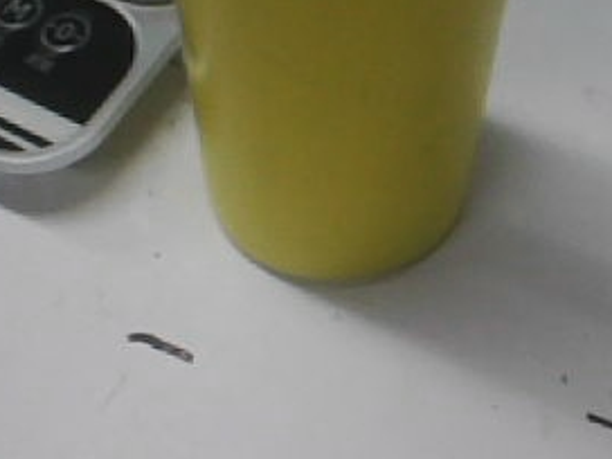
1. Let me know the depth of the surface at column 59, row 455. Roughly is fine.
23 centimeters
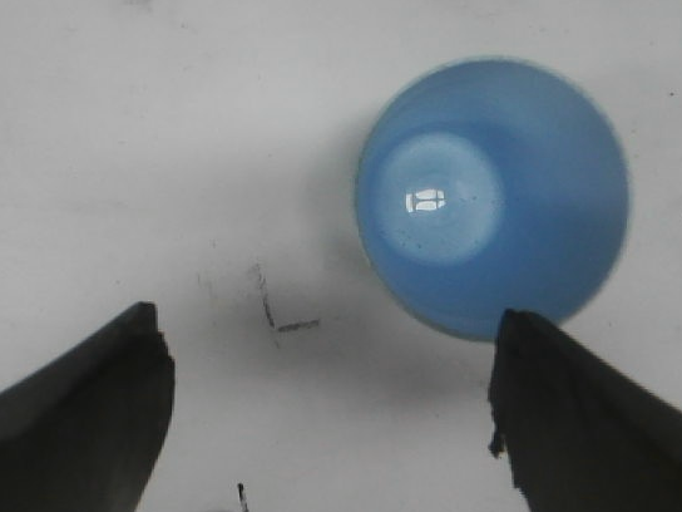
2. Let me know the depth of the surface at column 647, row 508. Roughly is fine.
7 centimeters
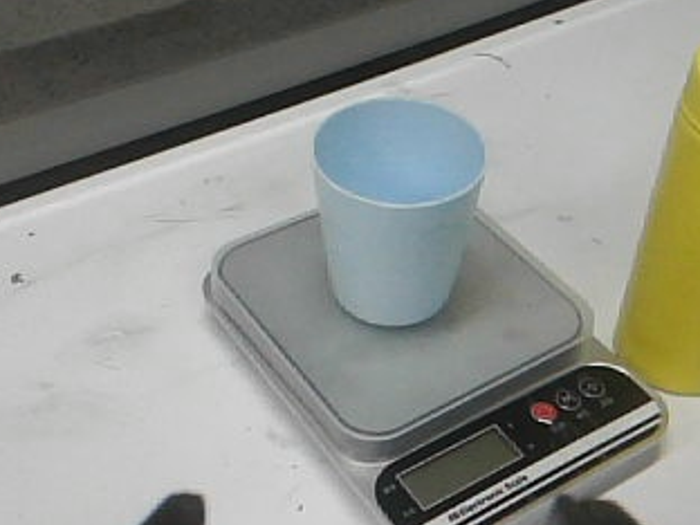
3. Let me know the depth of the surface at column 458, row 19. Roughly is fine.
75 centimeters
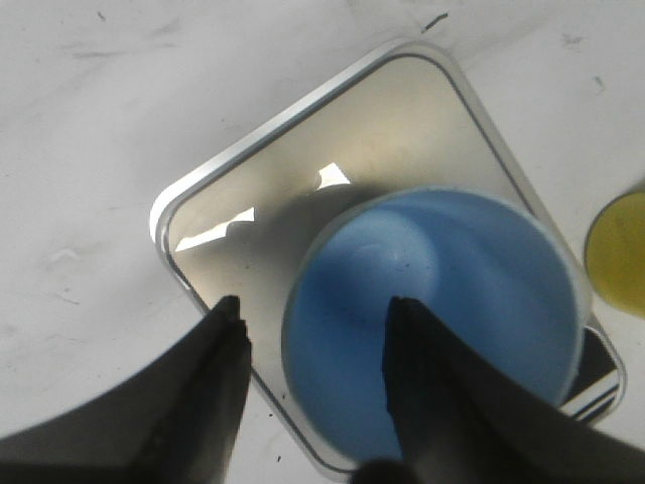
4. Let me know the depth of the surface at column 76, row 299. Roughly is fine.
23 centimeters
